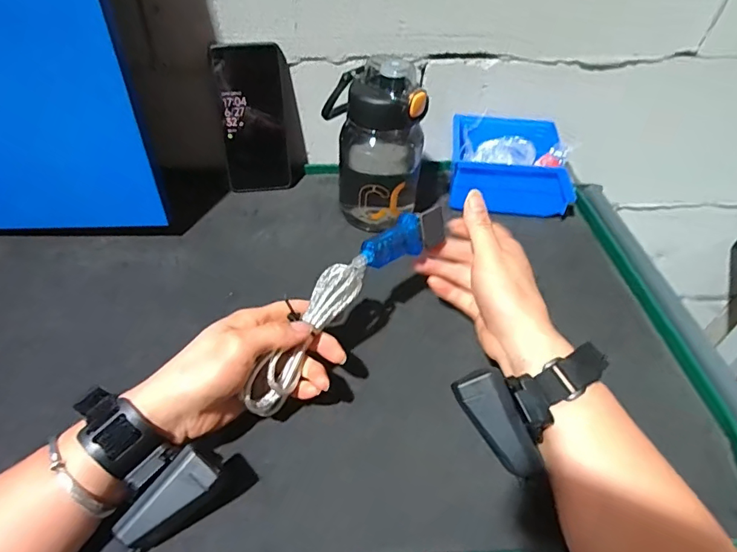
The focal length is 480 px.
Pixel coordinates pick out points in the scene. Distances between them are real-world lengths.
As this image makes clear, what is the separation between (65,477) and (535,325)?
0.317 metres

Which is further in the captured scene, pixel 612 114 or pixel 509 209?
pixel 612 114

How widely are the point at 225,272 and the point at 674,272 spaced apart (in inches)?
29.19

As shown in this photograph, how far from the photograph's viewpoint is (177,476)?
0.948 feet

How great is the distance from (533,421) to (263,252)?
0.327 metres

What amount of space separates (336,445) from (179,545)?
128 millimetres

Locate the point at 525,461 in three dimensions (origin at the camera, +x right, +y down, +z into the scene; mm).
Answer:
(99, 119, 306)

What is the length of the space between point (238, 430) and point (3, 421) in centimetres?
19.3

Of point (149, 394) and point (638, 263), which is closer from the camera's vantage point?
point (149, 394)

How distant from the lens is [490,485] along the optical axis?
1.144 ft

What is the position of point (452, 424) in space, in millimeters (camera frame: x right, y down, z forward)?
(67, 121, 387)

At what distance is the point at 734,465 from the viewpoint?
36.2 centimetres

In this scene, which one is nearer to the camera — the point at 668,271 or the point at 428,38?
the point at 428,38

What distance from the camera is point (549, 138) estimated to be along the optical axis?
597 mm

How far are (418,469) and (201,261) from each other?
0.996 feet

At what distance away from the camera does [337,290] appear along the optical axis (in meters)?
0.369

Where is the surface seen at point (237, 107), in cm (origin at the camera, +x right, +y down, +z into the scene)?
(-14.8, -18.7, 54.2)

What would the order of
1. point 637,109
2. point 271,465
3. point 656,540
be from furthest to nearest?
1. point 637,109
2. point 271,465
3. point 656,540

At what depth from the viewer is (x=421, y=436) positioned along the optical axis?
0.380 metres

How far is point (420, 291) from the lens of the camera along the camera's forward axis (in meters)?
0.483

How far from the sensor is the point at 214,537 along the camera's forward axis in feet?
1.003

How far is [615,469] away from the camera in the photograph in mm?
292

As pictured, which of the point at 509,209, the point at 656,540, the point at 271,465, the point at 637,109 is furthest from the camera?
the point at 637,109
